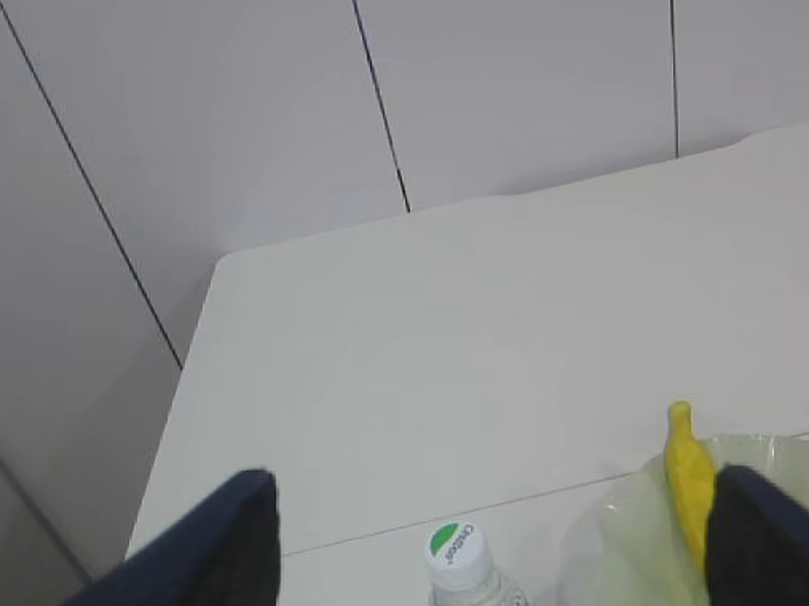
**What 3D move, in the hand's own frame, puts the fingertips on the bottle cap located at (460, 562)?**
0.012 metres left, then 0.174 metres down, then 0.210 metres forward

